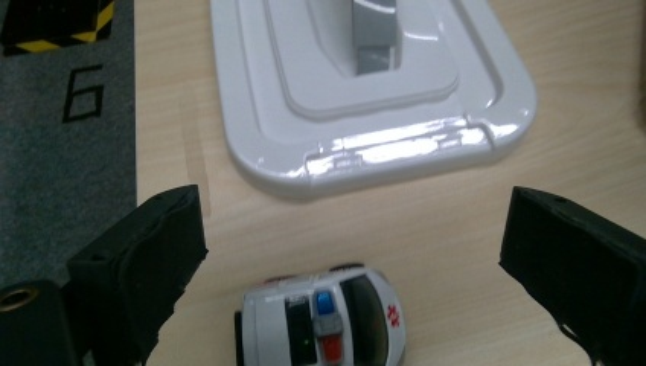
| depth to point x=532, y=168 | 0.171 m |
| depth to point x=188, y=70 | 0.203 m |
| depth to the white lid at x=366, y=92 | 0.178 m |
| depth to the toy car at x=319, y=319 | 0.103 m |
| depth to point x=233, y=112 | 0.175 m |
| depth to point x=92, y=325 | 0.059 m |
